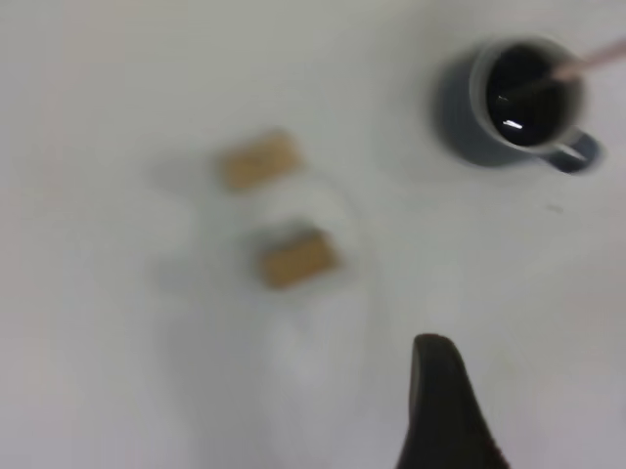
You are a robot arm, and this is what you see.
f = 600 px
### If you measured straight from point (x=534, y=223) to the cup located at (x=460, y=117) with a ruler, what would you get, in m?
0.117 m

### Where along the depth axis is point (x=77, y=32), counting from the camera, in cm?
48.7 cm

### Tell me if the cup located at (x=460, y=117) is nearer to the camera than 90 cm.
yes

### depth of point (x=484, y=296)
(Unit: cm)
52.6 cm

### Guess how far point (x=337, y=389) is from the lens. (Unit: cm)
52.4 cm

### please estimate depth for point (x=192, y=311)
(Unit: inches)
20.1 in

